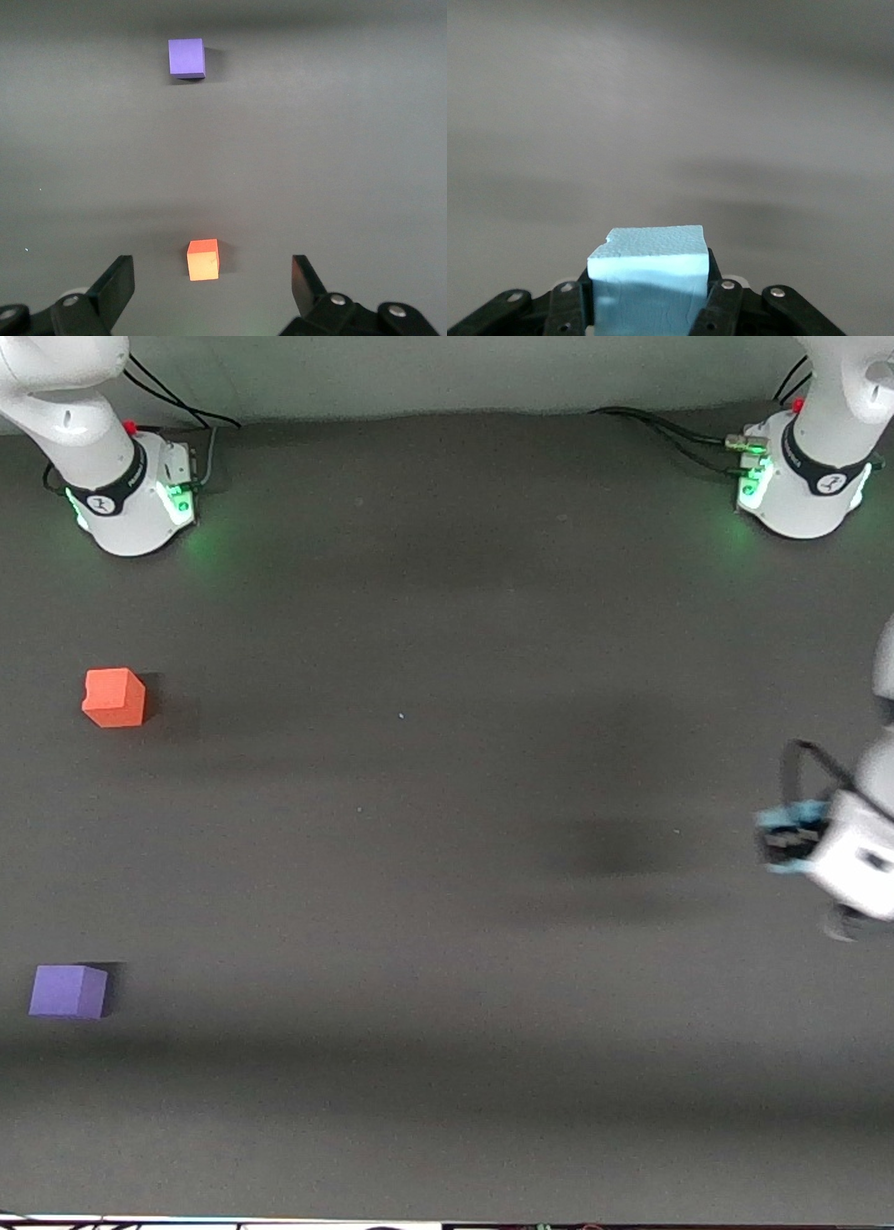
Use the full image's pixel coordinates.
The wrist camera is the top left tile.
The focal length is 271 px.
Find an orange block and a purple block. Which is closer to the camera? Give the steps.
Orange block: pixel (203, 259), depth ≈ 55.9 cm
Purple block: pixel (186, 56), depth ≈ 49.3 cm
Comparison: 49.3 < 55.9
Answer: purple block
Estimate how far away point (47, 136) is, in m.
0.575
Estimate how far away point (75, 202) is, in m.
0.601
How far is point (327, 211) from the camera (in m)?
0.604
